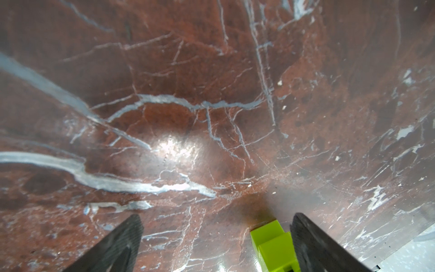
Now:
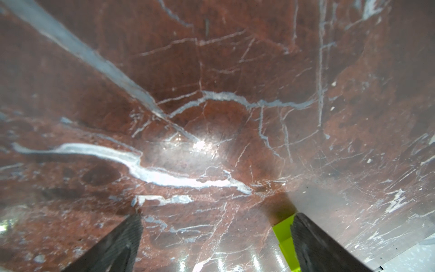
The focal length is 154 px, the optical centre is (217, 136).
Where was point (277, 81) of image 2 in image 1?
[217, 82]
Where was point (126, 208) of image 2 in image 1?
[79, 216]
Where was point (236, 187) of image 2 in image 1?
[197, 190]
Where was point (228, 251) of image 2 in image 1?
[204, 257]
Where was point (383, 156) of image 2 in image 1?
[351, 153]
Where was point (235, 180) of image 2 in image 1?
[195, 184]
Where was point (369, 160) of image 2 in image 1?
[337, 158]
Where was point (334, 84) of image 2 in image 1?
[280, 83]
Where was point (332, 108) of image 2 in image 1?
[284, 107]
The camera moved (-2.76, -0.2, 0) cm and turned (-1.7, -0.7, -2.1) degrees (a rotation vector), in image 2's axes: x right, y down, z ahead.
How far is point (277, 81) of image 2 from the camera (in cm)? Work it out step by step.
Match in image 1: (217, 82)
Lens distortion: small
Without the rotation = (217, 82) rotated by (1.7, 0.7, 2.1) degrees = (221, 77)
Disparity in x = 221 - 277 = -56 px
Pixels from centre = 221 - 217 = 4 px
Depth = (focal length × move right - pixels from centre × move ahead) / disparity = (154 × (-2.76) - 4 × 0) / (-56) = (-425.04 - 0) / (-56) = -425.04 / (-56) = 7.6 cm
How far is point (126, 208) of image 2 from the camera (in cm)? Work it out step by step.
Match in image 1: (79, 216)
Lens distortion: small, but non-square pixels can throw off triangulation
Depth ≈ 9.4 cm
